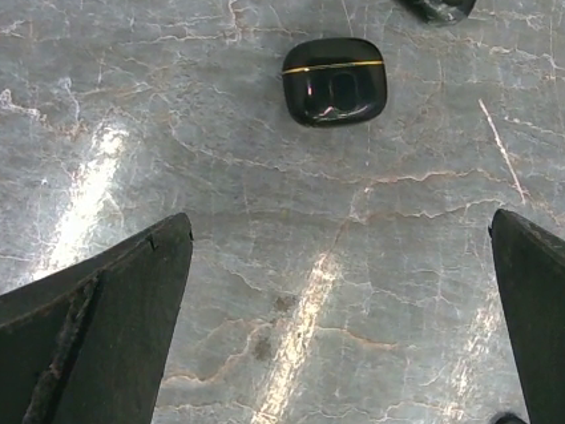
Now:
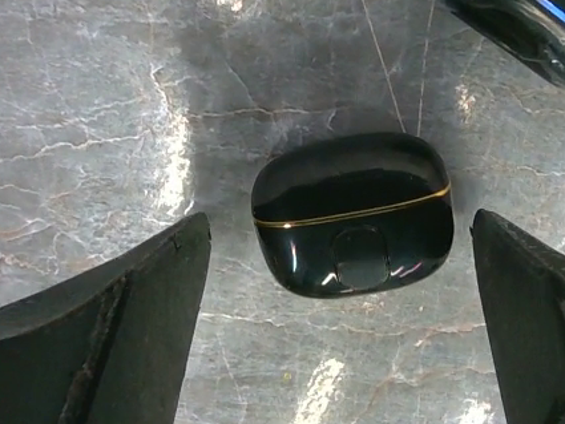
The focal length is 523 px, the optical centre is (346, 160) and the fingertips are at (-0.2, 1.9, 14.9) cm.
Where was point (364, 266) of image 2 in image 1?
[346, 98]
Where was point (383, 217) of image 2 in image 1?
[356, 69]
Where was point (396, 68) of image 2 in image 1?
[353, 16]
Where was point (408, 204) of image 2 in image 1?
[367, 64]
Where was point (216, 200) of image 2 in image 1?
[254, 79]
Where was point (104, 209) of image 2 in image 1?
[186, 79]
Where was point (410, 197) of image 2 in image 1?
[368, 60]
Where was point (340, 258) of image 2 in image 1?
[334, 89]
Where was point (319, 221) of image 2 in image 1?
[324, 67]
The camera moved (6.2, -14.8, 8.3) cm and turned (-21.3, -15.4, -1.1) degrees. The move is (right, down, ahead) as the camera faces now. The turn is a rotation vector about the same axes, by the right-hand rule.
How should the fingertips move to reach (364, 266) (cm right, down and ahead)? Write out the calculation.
Match in image 1: (346, 98)
Lens distortion: small
Without the rotation = (346, 98) rotated by (21.3, 15.4, 1.1) degrees = (505, -126)
Disparity in y = -126 - 266 = -392 px
Pixels from centre = -126 - 160 = -286 px
Depth = (focal length * move down - pixels from centre * move ahead) / disparity = (523 * (-14.8) - (-286) * 8.3) / (-392) = (-7740.4 - (-2373.8)) / (-392) = -5366.6 / (-392) = 13.7 cm
Right of the camera = (x - centre x) * depth / focal length = (364 - 346) * 13.7 / 523 = 0.5 cm
Down from the camera = (y - centre y) * depth / focal length = (266 - 160) * 13.7 / 523 = 2.8 cm
Offset = (right, down, depth) - fingertips = (0.5, 2.8, 13.7) - (-0.2, 1.9, 14.9) = (0.7, 0.9, -1.2) cm
Between the fingers? yes
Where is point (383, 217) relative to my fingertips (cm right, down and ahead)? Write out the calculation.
Match in image 1: (356, 69)
Lens distortion: small
Without the rotation = (356, 69) rotated by (21.3, 15.4, 1.1) degrees = (520, -166)
Disparity in y = -166 - 217 = -383 px
Pixels from centre = -166 - 160 = -326 px
Depth = (focal length * move down - pixels from centre * move ahead) / disparity = (523 * (-14.8) - (-326) * 8.3) / (-383) = (-7740.4 - (-2705.8)) / (-383) = -5034.6 / (-383) = 13.1 cm
Right of the camera = (x - centre x) * depth / focal length = (383 - 346) * 13.1 / 523 = 0.9 cm
Down from the camera = (y - centre y) * depth / focal length = (217 - 160) * 13.1 / 523 = 1.4 cm
Offset = (right, down, depth) - fingertips = (0.9, 1.4, 13.1) - (-0.2, 1.9, 14.9) = (1.1, -0.5, -1.8) cm
Between the fingers? maybe
